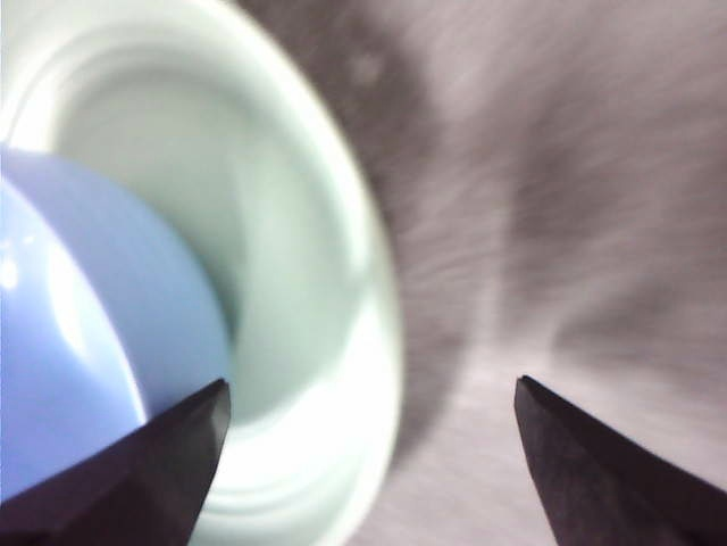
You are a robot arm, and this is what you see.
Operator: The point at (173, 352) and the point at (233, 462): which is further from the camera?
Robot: the point at (233, 462)
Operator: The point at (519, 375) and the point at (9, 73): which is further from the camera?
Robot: the point at (9, 73)
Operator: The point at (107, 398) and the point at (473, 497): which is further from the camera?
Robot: the point at (107, 398)
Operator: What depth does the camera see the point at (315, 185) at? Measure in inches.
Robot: roughly 5.4 inches
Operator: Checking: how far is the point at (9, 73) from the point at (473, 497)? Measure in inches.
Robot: roughly 8.6 inches
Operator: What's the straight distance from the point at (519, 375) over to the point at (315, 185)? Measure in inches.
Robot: roughly 2.9 inches
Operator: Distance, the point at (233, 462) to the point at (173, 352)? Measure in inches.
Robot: roughly 3.0 inches
